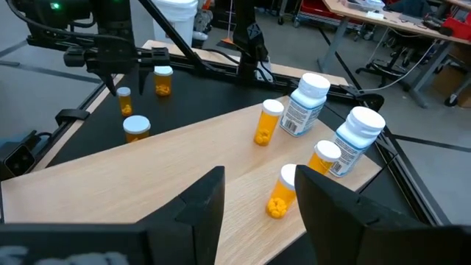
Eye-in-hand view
Query: Tallying items from right to left across the image, does the white bottle at (x=307, y=98) get tallied before the round white cap at (x=136, y=124)?
Result: yes
Query: To drag the round white cap at (x=136, y=124) away from the white bottle at (x=307, y=98), should I pull it leftward in the picture?
Result: yes
